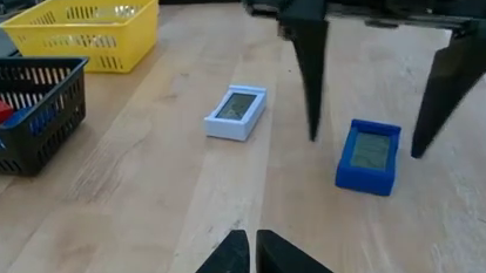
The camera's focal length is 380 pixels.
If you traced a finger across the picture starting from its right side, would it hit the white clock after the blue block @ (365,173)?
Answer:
yes
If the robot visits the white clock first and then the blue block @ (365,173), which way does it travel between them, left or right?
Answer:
right
